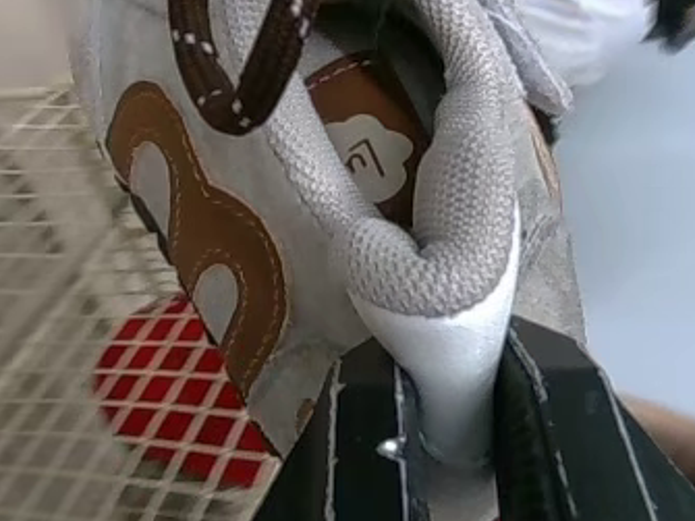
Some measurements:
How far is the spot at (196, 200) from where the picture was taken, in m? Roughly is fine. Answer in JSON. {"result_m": 0.12}
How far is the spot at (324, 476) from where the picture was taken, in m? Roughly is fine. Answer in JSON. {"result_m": 0.07}
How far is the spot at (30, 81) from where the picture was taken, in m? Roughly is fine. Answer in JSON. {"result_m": 0.32}
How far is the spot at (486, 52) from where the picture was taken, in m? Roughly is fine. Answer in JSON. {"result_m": 0.10}
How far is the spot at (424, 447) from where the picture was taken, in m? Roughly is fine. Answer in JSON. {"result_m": 0.09}
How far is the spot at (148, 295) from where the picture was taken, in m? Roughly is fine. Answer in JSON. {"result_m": 0.34}
